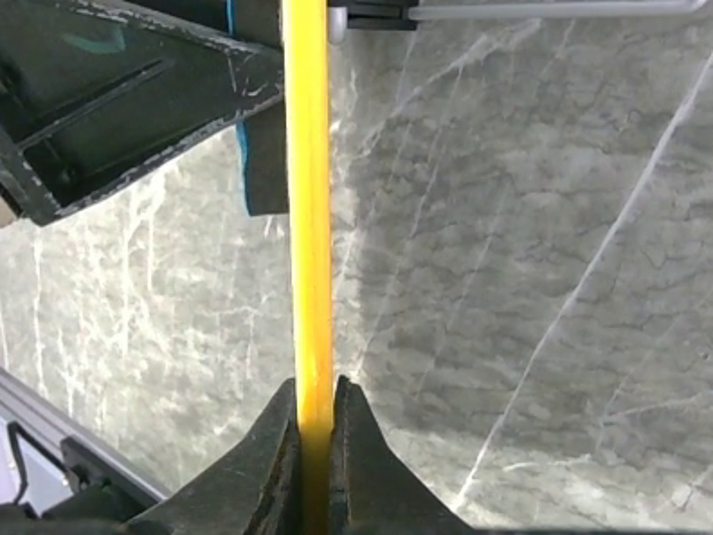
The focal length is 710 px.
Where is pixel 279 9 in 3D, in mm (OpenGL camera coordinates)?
(-22, 74, -208)

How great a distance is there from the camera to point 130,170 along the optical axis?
210 millimetres

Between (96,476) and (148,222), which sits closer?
(148,222)

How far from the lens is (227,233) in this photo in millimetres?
406

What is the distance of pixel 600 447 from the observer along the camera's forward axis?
27.8 cm

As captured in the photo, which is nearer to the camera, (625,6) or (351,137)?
(625,6)

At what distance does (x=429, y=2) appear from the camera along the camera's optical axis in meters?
0.274

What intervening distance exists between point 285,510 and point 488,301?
22.5cm

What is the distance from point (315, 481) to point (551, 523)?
23.1 centimetres

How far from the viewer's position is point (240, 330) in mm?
428

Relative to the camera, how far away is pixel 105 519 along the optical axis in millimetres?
597

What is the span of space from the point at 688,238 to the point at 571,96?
0.204ft

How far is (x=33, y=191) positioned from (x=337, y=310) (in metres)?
0.186

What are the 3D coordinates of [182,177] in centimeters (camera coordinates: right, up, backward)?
(-10.3, 5.3, -42.1)

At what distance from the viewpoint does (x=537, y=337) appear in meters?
0.284

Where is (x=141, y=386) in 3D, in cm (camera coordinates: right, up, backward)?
(-16.8, -9.3, -54.5)

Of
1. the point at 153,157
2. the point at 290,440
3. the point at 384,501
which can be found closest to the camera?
the point at 384,501

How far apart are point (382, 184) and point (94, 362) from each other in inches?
15.10

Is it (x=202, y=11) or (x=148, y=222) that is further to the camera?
(x=148, y=222)

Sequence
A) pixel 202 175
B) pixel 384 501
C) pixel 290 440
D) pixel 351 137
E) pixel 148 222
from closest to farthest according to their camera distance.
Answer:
pixel 384 501, pixel 290 440, pixel 351 137, pixel 202 175, pixel 148 222

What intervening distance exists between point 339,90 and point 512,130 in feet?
0.287

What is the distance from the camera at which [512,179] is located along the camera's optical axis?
272mm

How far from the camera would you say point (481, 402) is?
313mm
